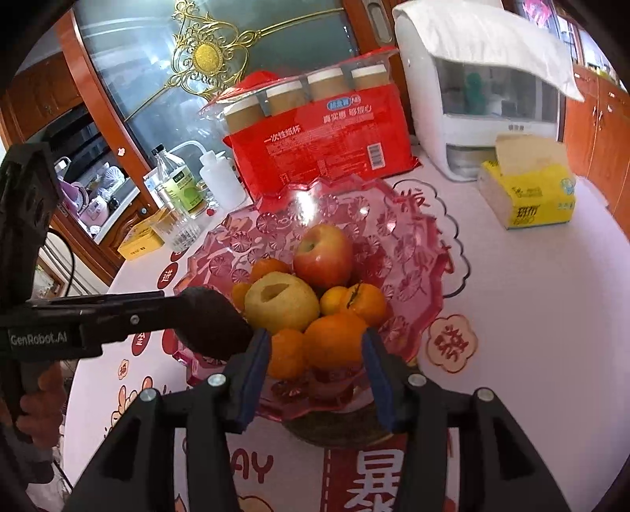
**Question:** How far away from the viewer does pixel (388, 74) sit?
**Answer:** approximately 26 centimetres

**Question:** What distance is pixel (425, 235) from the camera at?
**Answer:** approximately 19 centimetres

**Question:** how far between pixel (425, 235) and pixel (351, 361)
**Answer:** approximately 12 centimetres

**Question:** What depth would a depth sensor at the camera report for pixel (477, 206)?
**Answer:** approximately 27 centimetres

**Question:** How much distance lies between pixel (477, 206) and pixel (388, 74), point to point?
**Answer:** approximately 24 centimetres

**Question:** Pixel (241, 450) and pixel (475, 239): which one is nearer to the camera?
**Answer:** pixel (241, 450)

